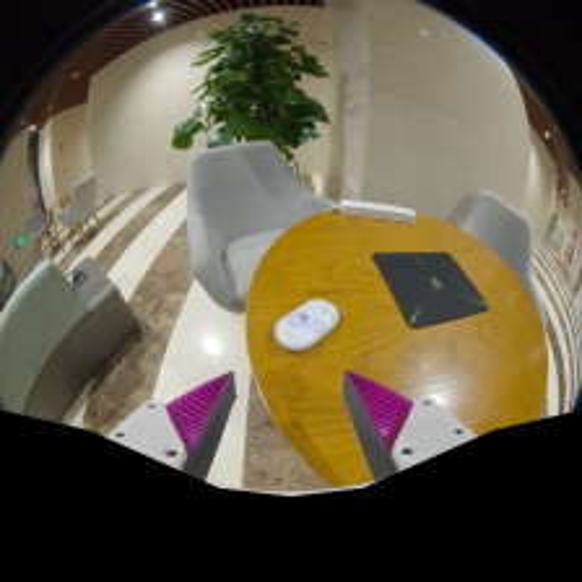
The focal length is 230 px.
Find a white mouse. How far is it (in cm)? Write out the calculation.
Location: (302, 328)
Opposite edges: (297, 311), (316, 339)
Apparent size = sqrt((316 - 297)**2 + (339 - 311)**2) = 34 px
Actual size ~ 4.8 cm
Depth = focal length * actual size / apparent size = 230 * 4.8 / 34 = 32.5 cm
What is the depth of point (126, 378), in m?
0.953
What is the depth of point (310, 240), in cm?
50.6
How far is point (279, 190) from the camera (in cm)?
109.1
